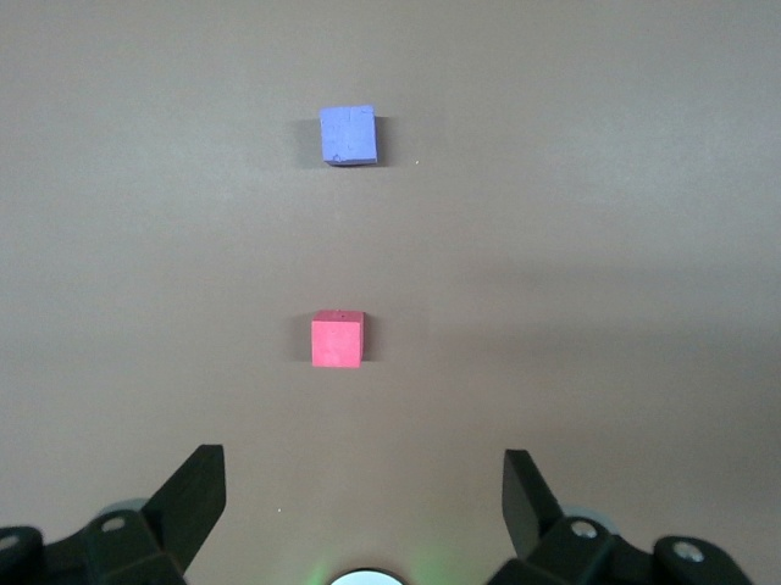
- the pinkish-red cube at (338, 338)_width: 65 mm.
- the pinkish-red cube at (338, 338) range from camera: 583 mm.
- depth to the purple-blue cube at (348, 135): 539 mm.
- the purple-blue cube at (348, 135) - width: 63 mm.
